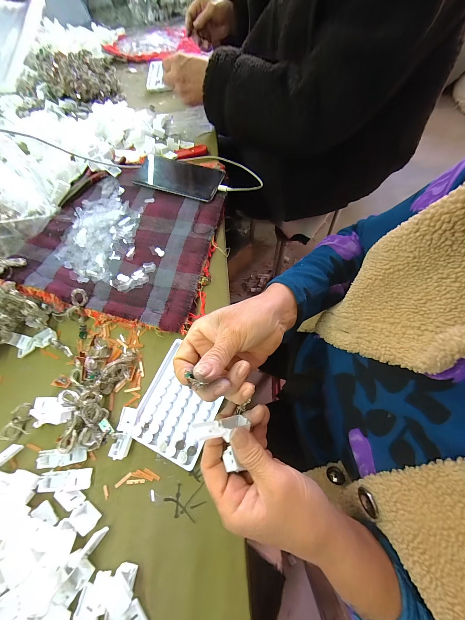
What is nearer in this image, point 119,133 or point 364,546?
point 364,546

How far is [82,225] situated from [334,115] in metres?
0.49

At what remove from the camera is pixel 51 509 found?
263 millimetres

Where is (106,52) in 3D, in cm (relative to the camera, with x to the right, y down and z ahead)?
(-36.5, -74.8, 68.5)

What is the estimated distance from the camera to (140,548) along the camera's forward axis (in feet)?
0.81

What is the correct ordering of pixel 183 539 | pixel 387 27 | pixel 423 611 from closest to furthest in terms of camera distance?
pixel 423 611 < pixel 183 539 < pixel 387 27

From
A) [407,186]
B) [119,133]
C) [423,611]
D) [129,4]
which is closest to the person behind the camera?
[423,611]

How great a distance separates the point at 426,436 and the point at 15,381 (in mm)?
486

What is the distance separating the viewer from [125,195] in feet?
1.42

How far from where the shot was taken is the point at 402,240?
0.20 meters

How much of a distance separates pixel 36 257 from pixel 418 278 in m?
0.50

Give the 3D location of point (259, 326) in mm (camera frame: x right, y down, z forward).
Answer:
(25, 16, 219)

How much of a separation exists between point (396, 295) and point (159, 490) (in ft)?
1.06

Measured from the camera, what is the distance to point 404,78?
1.346 ft

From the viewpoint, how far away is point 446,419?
18.7 centimetres

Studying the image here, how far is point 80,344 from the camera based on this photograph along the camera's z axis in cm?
33.9

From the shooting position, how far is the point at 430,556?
17.5cm

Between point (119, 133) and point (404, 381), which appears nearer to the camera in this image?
point (404, 381)

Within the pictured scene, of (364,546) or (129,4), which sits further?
(129,4)

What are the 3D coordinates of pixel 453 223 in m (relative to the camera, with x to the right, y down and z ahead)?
(0.158, -0.062, 0.168)

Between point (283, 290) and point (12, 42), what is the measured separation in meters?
1.17

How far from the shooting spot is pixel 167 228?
39.8cm

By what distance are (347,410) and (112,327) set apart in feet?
1.09
